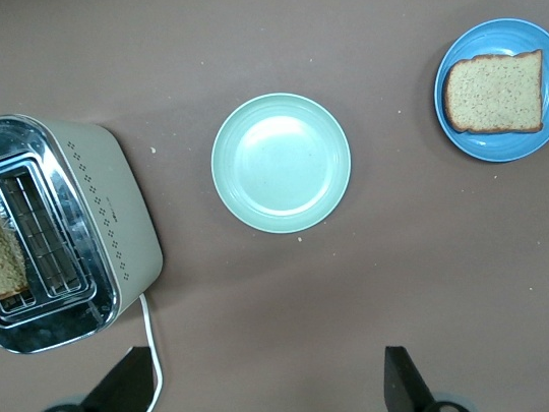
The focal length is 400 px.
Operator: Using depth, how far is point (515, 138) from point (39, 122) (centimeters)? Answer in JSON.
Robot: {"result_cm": 61.5}
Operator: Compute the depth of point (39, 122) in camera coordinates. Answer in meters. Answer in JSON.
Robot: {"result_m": 0.417}
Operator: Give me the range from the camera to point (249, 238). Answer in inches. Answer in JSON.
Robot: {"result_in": 23.7}
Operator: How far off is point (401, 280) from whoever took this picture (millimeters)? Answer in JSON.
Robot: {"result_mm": 606}
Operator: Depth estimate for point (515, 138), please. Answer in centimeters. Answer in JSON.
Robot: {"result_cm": 55.9}
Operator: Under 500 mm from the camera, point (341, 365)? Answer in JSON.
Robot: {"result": false}
